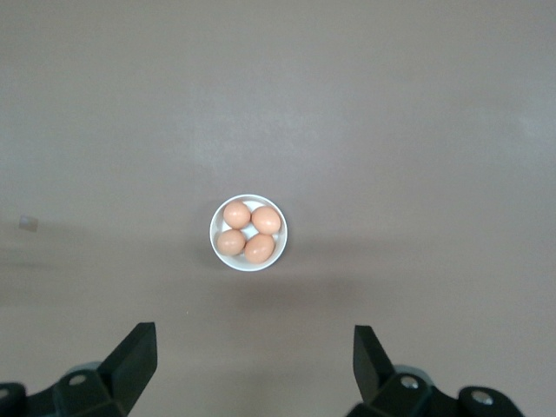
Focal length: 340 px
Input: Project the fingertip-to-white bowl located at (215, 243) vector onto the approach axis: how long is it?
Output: 35.8 centimeters
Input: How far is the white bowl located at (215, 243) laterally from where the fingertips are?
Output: Left 8.6 centimeters
